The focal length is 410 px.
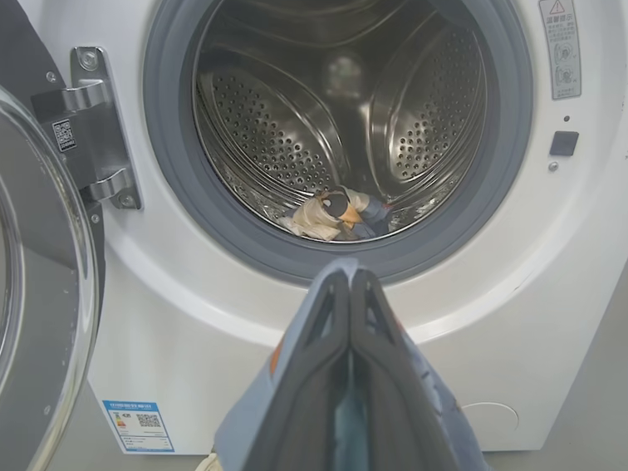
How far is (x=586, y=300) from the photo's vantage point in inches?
14.52

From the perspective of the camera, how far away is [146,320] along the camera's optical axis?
0.40 m

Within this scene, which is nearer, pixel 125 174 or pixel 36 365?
pixel 36 365

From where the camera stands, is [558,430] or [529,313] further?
[558,430]

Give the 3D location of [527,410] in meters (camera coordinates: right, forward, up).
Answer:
(0.248, 0.452, -0.204)

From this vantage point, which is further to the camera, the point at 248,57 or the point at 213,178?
the point at 248,57

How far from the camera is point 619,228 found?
327mm

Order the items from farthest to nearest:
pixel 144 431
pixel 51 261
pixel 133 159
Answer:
pixel 144 431
pixel 133 159
pixel 51 261

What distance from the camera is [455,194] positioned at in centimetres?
37.1

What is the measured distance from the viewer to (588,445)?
50.4 cm

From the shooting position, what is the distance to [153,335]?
41.4 centimetres

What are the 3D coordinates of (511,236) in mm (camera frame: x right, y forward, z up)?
(181, 354, -2)

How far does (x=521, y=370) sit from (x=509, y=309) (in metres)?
0.09

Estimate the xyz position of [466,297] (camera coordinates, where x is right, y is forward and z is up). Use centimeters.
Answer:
(15.1, 39.0, -6.2)

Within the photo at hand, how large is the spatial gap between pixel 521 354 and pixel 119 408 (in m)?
0.44

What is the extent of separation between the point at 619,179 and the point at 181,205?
369 mm

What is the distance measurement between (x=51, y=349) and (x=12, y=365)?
0.084 ft

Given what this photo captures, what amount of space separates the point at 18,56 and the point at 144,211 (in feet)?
0.49

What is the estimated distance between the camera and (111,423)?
0.49 meters

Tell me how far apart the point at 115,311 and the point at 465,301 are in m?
0.33

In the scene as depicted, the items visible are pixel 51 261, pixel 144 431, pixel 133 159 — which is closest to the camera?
pixel 51 261

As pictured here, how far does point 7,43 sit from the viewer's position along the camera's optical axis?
0.754 feet

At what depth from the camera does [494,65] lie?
0.28 m
